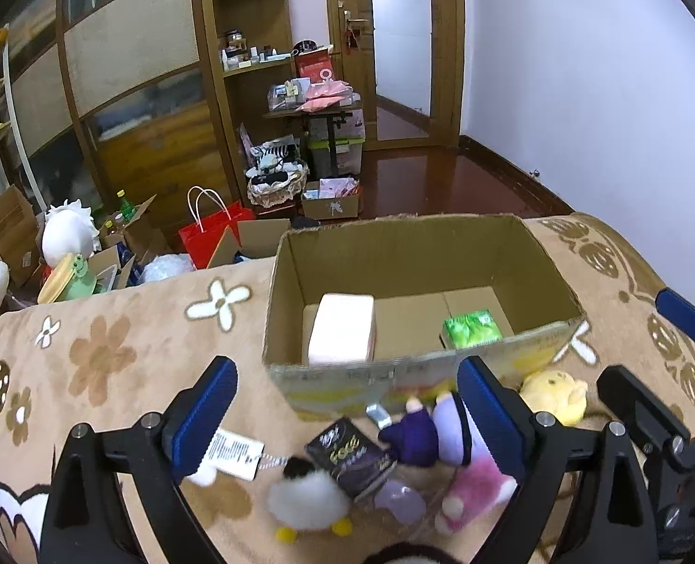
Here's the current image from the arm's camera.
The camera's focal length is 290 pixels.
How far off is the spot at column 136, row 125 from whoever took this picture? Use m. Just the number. 0.898
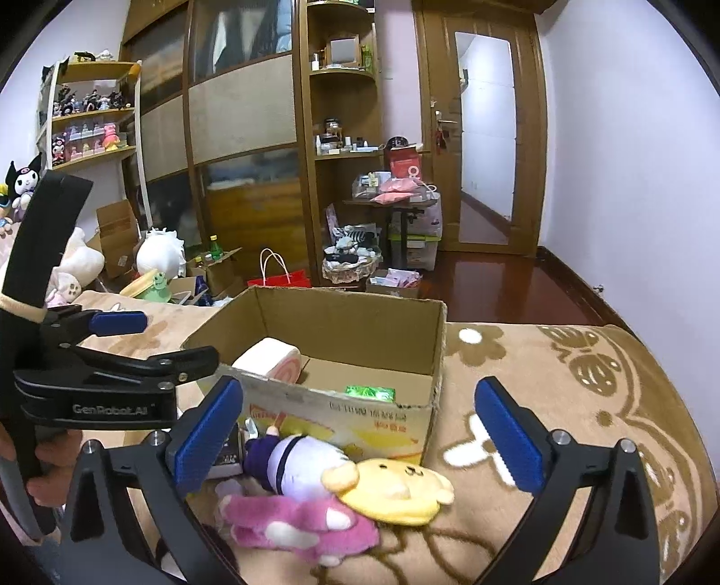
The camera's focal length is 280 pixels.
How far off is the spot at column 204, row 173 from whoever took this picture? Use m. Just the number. 1.301
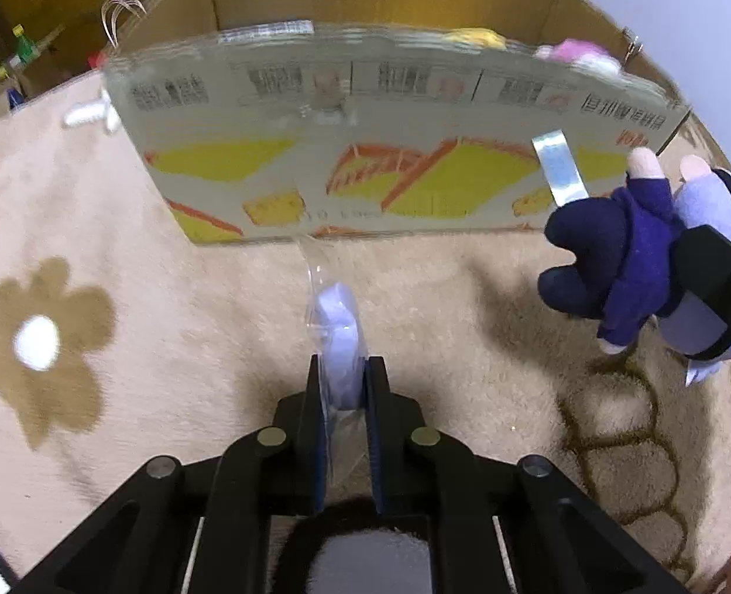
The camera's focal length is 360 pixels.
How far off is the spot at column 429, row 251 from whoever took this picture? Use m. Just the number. 0.207
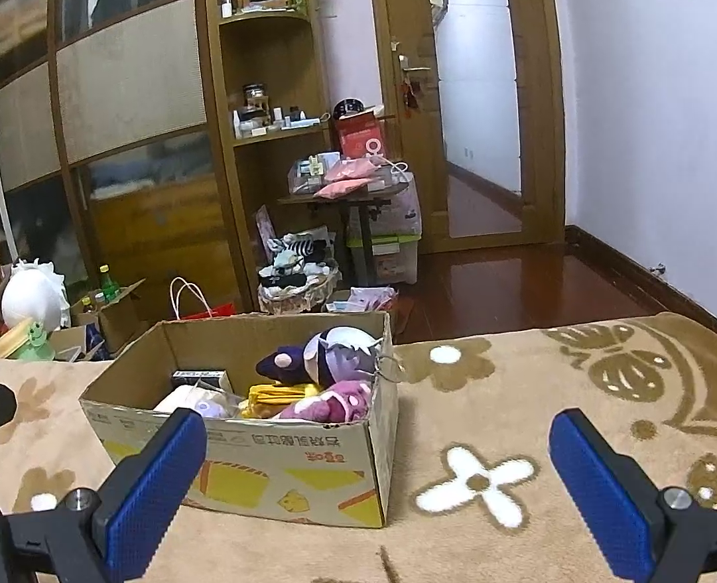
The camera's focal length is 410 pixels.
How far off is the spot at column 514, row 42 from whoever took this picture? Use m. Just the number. 1.625
